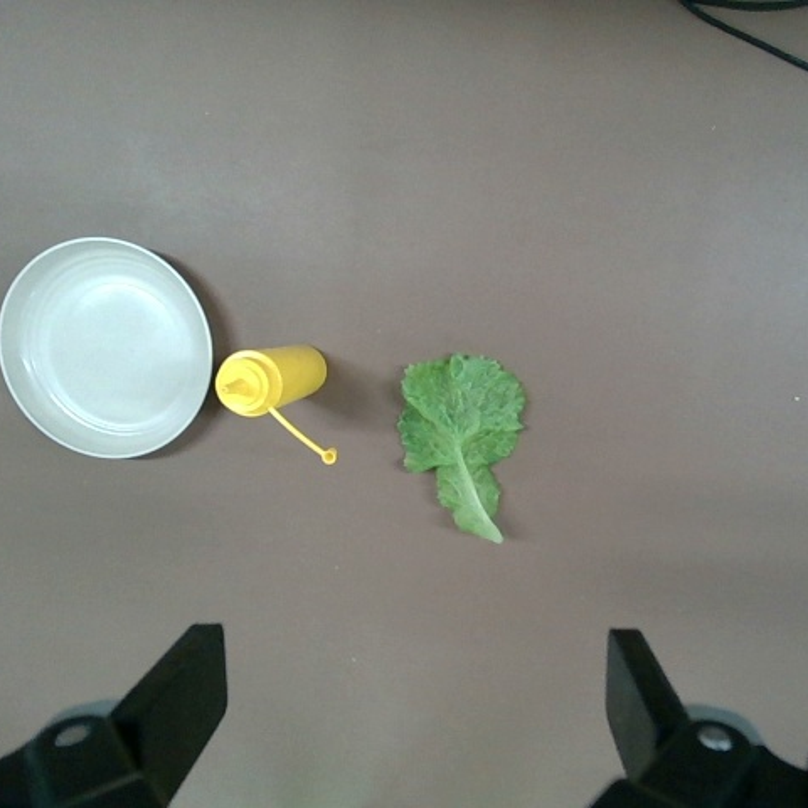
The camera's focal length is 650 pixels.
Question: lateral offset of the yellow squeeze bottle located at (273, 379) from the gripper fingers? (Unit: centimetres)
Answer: Left by 12.7 cm

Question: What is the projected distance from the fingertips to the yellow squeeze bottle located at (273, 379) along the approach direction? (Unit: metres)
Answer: 0.323 m

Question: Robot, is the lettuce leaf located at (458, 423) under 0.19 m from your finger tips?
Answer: No

